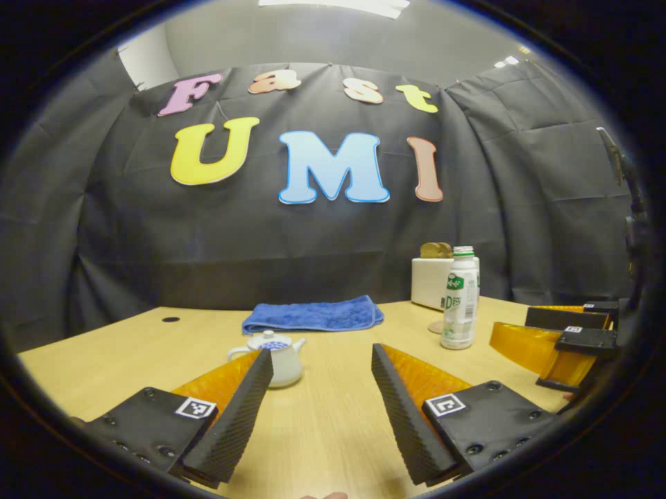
What's the depth of the worktop seen at [329, 423] in this frame?
Options: 5in | 3in | 2in | 7in
Answer: 7in
how far away is the surface at [355, 235] from the camera in this shot
Options: 49in | 28in | 87in | 16in
Answer: 28in
Quick one: the teapot seen at [277, 357] nearer the lens than the surface at [207, 129]?
Options: Yes | No
Answer: Yes
How far from the camera would you say the surface at [206, 333] is?
Options: 17in | 4in | 2in | 9in
Answer: 17in
What's the range from the camera to the surface at [463, 155]?
Options: 19in | 31in
Answer: 31in
Depth reading at the surface at [470, 362]?
Options: 10in | 7in | 16in
Answer: 10in
Where along the depth axis is the surface at [436, 383], counting from the camera?
Options: 6in | 2in | 10in | 3in
Answer: 3in
